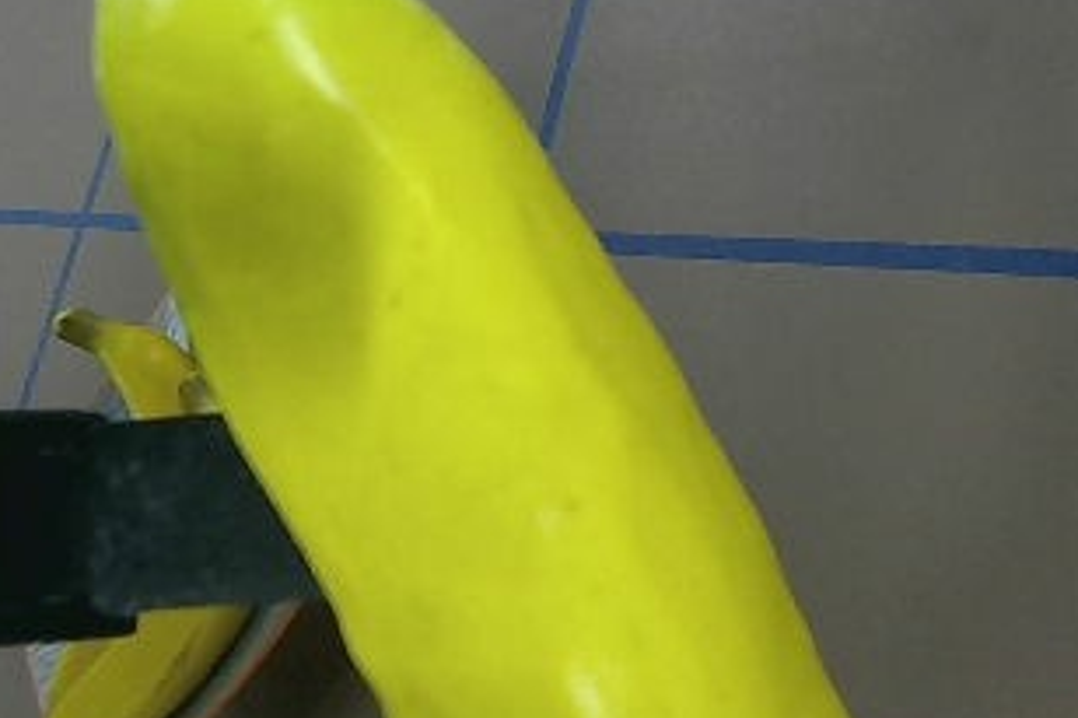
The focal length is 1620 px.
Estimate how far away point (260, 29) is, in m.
0.149
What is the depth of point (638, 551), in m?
0.137
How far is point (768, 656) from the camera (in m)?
0.140
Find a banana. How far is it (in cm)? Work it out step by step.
Position in the image: (484, 453)
Edges: (327, 592), (703, 420)
Apparent span = sqrt((703 - 327)^2 + (592 - 420)^2) = 413 px
Real span: about 3.8 cm
Distance = focal length * real span / apparent span = 1620 * 3.8 / 413 = 14.9 cm
